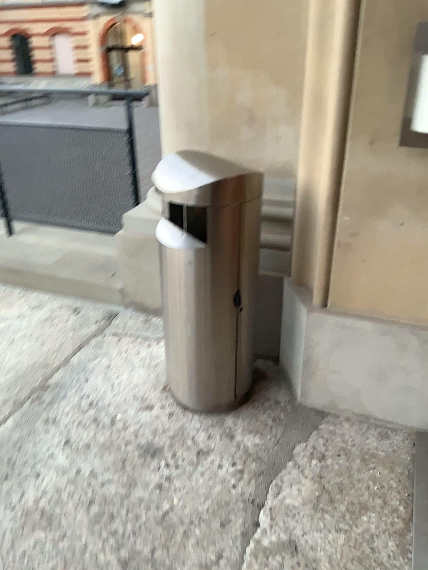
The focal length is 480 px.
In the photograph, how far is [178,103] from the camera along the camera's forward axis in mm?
2326

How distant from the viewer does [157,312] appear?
2750mm

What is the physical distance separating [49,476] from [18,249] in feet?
6.25

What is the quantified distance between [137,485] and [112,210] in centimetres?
186

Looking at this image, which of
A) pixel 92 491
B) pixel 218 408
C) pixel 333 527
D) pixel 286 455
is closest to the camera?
pixel 333 527

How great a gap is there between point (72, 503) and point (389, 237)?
144 cm

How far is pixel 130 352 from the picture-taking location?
2443 millimetres

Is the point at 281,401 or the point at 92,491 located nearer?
the point at 92,491

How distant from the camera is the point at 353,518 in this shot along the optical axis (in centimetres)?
161

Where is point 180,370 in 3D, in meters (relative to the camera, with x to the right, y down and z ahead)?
(-0.14, 0.36, 2.00)

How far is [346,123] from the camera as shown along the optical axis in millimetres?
1547

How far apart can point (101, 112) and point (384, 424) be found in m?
2.29

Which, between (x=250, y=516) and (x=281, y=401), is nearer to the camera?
(x=250, y=516)

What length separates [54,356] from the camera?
241 cm

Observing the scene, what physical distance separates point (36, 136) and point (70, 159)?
27cm

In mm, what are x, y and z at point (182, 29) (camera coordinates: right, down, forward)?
(-142, -1159, 2143)

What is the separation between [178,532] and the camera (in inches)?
62.1

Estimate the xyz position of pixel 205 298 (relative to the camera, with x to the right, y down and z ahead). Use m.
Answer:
(-0.03, 0.05, 1.77)

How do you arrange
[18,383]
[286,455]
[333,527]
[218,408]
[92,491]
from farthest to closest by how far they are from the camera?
[18,383] > [218,408] > [286,455] > [92,491] > [333,527]

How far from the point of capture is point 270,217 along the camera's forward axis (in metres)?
2.12

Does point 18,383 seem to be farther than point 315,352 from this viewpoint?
Yes

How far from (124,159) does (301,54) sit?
1.40m

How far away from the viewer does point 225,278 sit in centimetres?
173
